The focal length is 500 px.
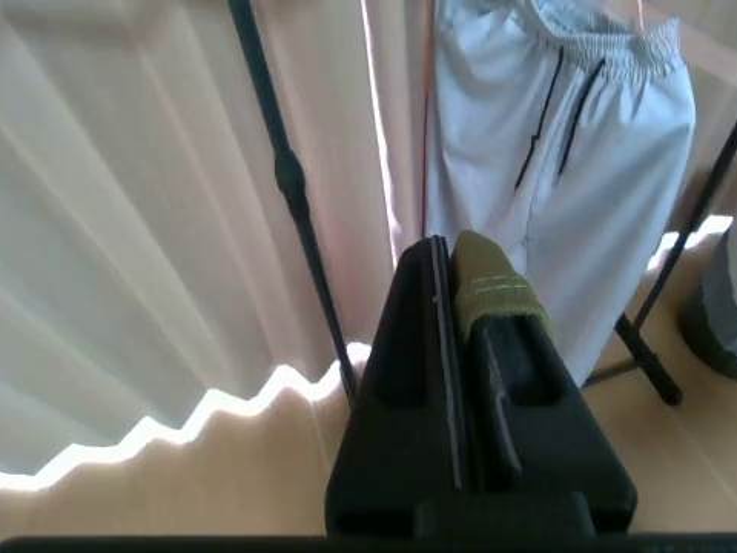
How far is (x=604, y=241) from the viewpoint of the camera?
0.595 meters

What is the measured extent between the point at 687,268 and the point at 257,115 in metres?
1.304

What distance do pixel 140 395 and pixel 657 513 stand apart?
1200mm

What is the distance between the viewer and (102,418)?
124.2 cm

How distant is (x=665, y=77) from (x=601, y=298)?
0.983 feet

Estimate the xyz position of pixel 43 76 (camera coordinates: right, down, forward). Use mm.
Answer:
(-369, -229, 605)

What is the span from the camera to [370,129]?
31.41 inches

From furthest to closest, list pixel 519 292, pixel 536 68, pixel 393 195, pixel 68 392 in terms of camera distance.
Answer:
pixel 68 392 → pixel 393 195 → pixel 536 68 → pixel 519 292

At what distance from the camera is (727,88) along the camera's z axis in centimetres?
98.0

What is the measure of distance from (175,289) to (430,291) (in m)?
0.917

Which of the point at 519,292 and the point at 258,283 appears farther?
the point at 258,283

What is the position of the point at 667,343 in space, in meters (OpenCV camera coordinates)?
(0.800, 0.179, 1.279)

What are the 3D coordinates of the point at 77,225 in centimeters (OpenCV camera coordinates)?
(-44.8, -8.0, 81.5)

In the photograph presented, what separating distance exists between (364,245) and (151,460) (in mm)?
803

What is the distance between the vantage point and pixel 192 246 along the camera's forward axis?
2.930 ft

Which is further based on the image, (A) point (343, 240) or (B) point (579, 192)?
(A) point (343, 240)

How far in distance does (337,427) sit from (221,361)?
334mm

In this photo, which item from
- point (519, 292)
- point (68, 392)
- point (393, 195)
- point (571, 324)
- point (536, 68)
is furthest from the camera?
point (68, 392)

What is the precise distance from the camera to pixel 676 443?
1134 mm

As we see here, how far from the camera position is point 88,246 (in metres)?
0.851

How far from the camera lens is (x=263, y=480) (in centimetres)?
124.0

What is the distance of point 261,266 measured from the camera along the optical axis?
991 millimetres

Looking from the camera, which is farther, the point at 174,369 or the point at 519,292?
the point at 174,369
